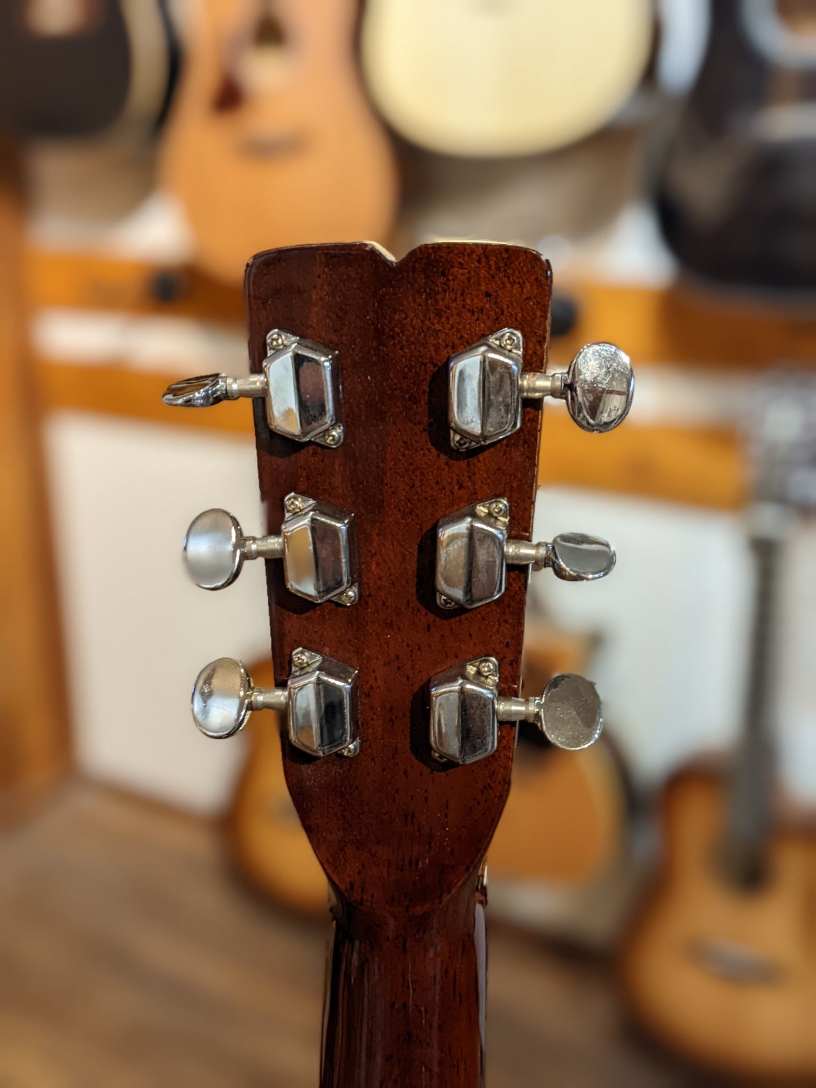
> The tuning machine near (x=281, y=389) less wide than 1.1 cm? Reply YES or NO.
NO.
> The chrome hardware near (x=507, y=387) less wide than 5 cm? Reply YES or NO.
YES.
> The oval tuner button near (x=598, y=387) less wide than 4 cm? Reply YES or NO.
YES.
> what's the real distance the tuning machine near (x=281, y=389) to the chrome hardware near (x=507, y=387)
Reply in plain English.
Straight line: 6.0 cm.
> How long is the tuning machine near (x=281, y=389) at its longest point? Reply in plain English.
close to 4.4 cm
> Determine the length of the chrome hardware near (x=507, y=387). Reply in plain English.
Estimated 4.8 cm.
